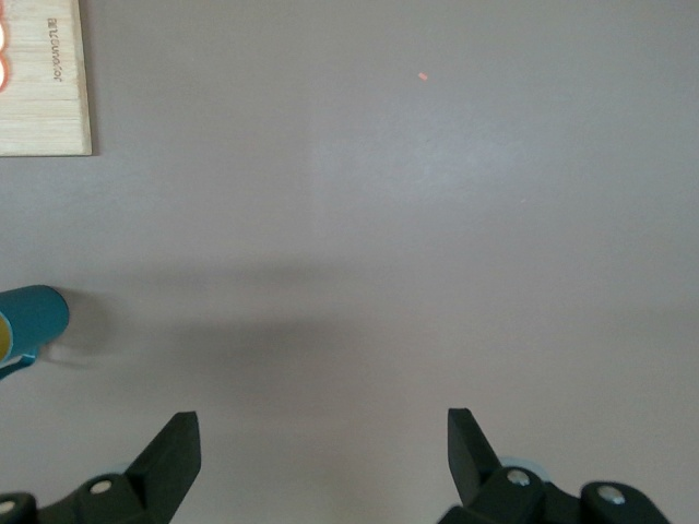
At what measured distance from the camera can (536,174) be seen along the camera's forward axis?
20.27 inches

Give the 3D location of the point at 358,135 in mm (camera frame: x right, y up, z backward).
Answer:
(8, 155, -513)

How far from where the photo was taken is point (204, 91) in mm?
509

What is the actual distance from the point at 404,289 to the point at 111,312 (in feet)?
1.263

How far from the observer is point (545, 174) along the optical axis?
0.515 meters

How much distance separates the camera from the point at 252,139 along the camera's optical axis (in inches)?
20.33

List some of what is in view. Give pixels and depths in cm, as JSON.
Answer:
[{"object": "cup", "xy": [32, 320], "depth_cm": 49.1}]

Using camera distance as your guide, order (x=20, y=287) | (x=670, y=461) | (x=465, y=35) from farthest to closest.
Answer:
(x=670, y=461), (x=20, y=287), (x=465, y=35)

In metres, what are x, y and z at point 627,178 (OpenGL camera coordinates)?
(0.337, 0.105, -0.513)

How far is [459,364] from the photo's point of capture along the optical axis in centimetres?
55.3

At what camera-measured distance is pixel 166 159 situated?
52.2 cm

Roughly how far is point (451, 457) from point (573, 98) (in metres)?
0.497

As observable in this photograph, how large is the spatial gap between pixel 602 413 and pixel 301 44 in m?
0.609

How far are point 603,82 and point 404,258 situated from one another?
314mm

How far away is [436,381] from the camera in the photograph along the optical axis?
1.830 ft

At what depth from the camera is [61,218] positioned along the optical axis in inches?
21.10

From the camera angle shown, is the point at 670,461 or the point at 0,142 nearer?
the point at 0,142
